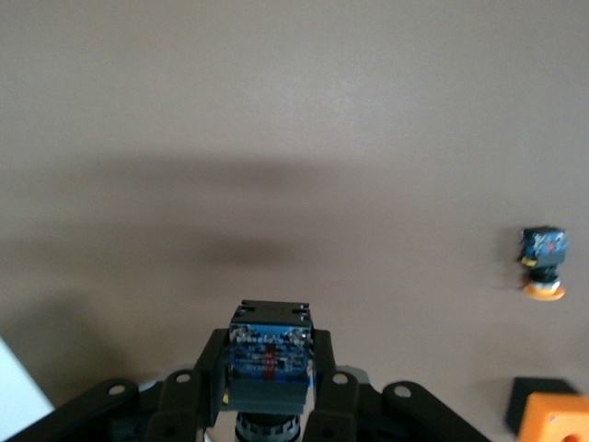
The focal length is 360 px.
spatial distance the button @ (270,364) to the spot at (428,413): 2.6 inches.
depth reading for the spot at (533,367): 18.3 inches.
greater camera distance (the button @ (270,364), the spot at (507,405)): The spot at (507,405).
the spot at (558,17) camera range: 14.2 inches.
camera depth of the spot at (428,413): 3.9 inches.
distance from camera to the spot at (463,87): 14.8 inches.
